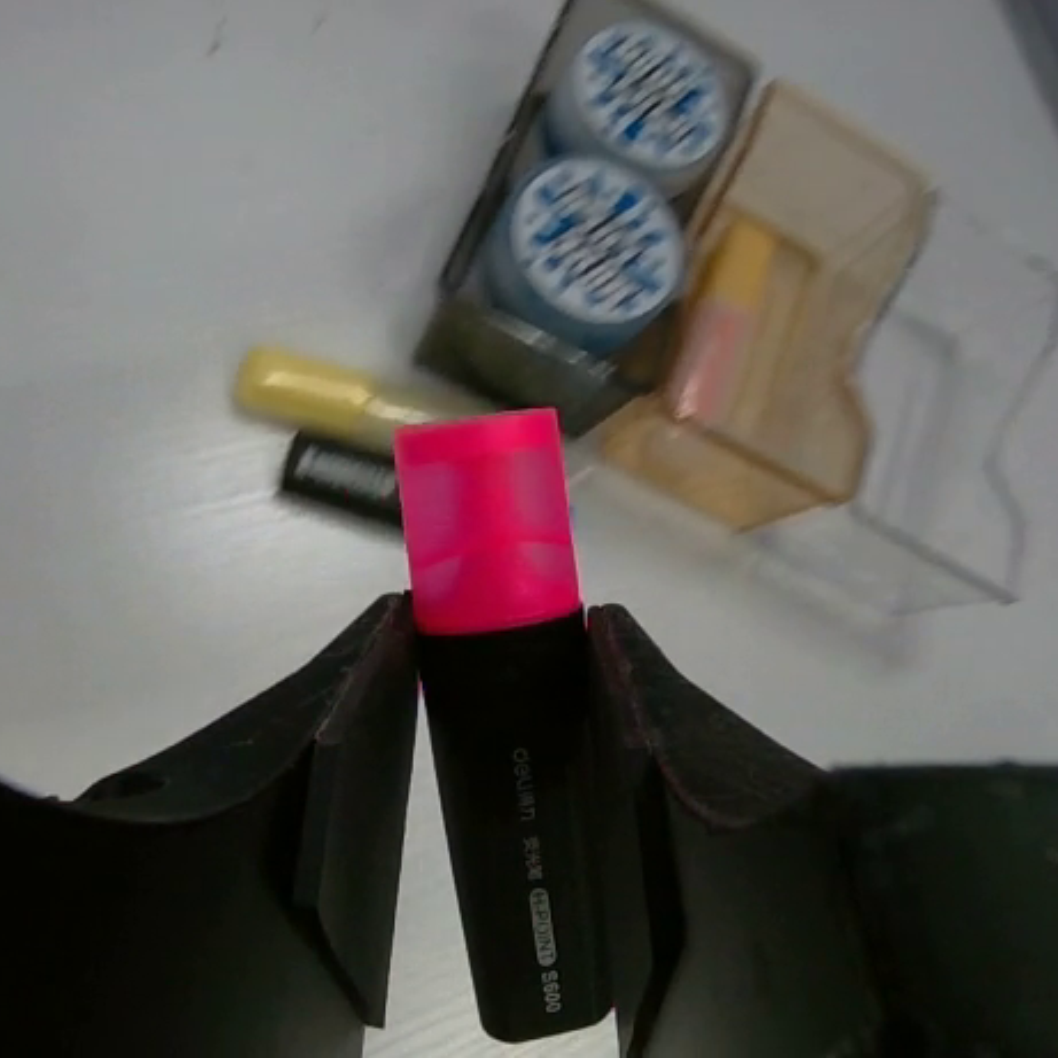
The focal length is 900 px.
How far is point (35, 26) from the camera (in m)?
0.323
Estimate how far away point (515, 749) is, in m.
0.132
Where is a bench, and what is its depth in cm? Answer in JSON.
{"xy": [76, 232], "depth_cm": 31.0}
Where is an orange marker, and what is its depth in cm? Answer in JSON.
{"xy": [728, 301], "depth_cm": 37.6}
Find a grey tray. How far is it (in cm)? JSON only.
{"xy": [489, 359], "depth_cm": 31.6}
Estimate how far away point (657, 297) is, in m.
0.299
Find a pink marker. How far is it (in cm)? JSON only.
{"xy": [483, 533], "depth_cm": 13.5}
